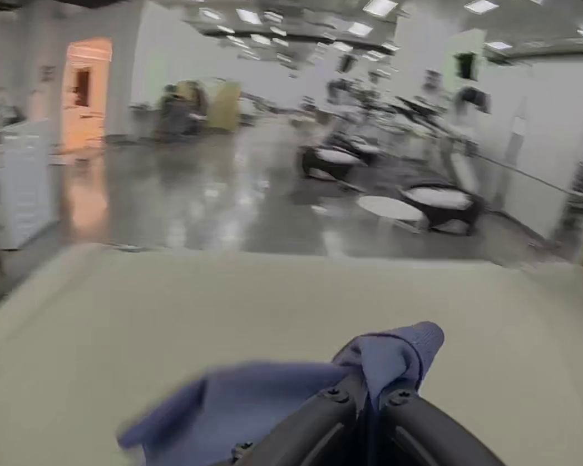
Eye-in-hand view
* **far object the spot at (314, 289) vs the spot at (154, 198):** spot at (154, 198)
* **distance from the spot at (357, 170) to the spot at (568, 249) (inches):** 133.8
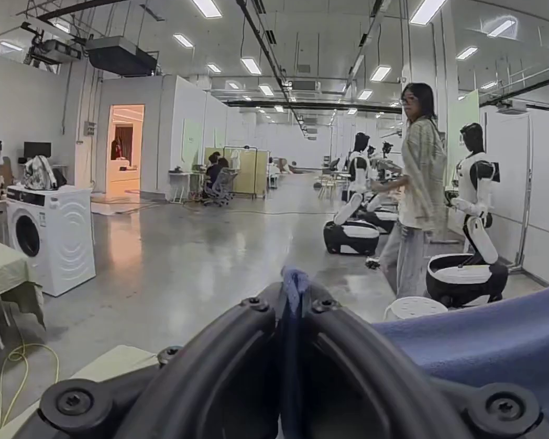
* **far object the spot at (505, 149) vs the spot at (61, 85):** spot at (61, 85)
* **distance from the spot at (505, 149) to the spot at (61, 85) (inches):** 365.1
